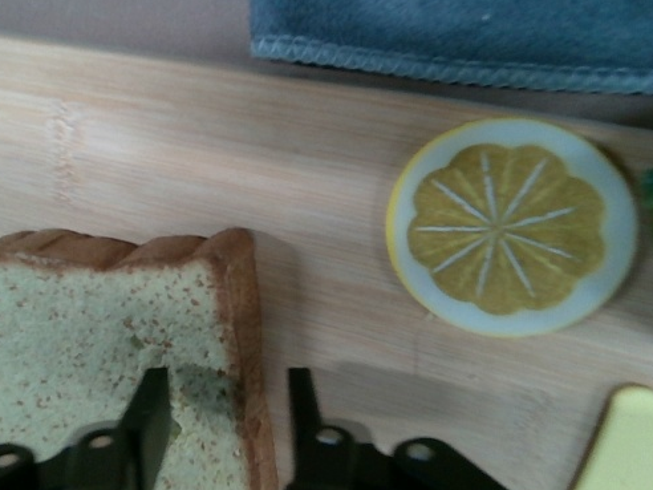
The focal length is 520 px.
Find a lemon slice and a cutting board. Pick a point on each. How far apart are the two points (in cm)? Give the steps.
Lemon slice: at (511, 221), depth: about 12.9 cm
Cutting board: at (133, 148), depth: about 16.4 cm
Offset in the image plane: about 10.6 cm
Depth offset = 16.4 - 12.9 = 3.5 cm
Total distance = sqrt(offset in the image plane^2 + depth offset^2) = sqrt(10.6^2 + 3.5^2) = 11.2 cm
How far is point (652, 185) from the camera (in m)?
0.096
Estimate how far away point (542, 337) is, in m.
0.139
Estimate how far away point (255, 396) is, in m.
0.167
